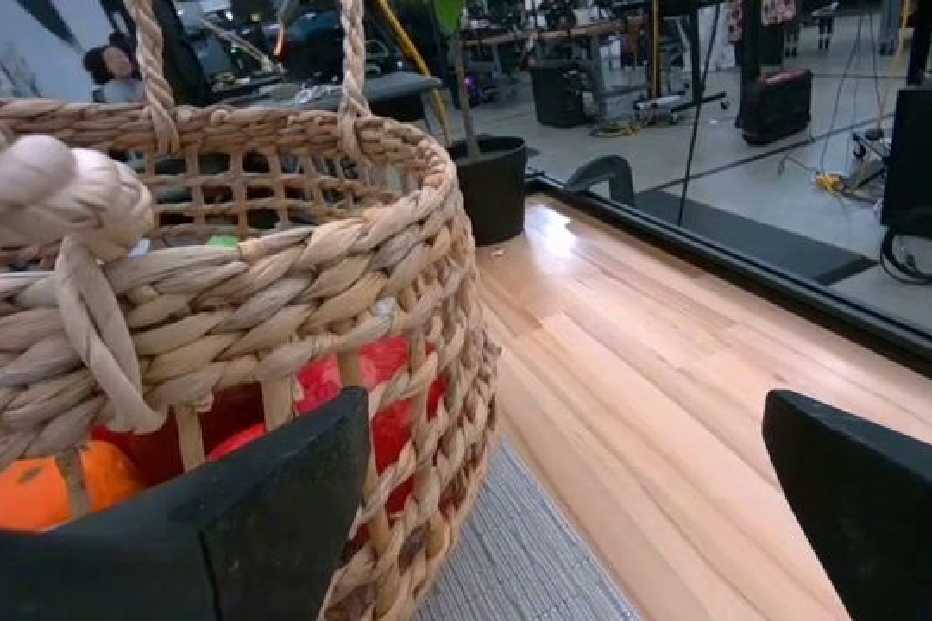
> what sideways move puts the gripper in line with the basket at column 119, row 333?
Maybe 8.9 cm to the left.
